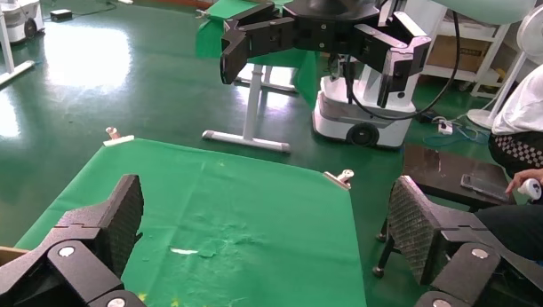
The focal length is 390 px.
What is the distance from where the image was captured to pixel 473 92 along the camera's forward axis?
3558 millimetres

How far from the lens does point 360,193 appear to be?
2.133 metres

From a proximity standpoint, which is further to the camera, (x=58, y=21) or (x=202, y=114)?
(x=58, y=21)

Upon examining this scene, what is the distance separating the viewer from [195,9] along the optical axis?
470.2 centimetres

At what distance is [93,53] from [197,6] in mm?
1841

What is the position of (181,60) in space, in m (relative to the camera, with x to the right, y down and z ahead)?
(-0.780, -0.800, 3.319)

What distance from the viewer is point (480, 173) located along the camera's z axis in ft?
4.591

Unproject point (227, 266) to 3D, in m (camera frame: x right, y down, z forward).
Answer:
(-0.077, 0.194, 0.651)

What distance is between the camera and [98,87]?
2693 mm

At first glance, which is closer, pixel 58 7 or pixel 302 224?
pixel 302 224

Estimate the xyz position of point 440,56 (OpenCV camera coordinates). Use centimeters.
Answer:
(147.7, -85.4, 354.5)

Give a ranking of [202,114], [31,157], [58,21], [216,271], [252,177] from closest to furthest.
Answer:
[216,271] < [252,177] < [31,157] < [202,114] < [58,21]

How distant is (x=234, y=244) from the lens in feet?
2.284

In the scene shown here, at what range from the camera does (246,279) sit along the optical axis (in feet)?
2.078

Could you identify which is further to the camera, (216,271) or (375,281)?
(375,281)

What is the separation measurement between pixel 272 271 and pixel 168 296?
0.179 metres

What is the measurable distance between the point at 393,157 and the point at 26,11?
3122 mm

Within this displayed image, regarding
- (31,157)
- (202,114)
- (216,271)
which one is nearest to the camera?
(216,271)

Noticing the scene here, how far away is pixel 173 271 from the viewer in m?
0.623

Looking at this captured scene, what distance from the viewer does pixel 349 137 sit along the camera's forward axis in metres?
2.517

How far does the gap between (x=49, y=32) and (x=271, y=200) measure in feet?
11.863

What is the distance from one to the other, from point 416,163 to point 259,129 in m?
1.330

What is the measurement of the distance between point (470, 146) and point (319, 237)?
2396 mm
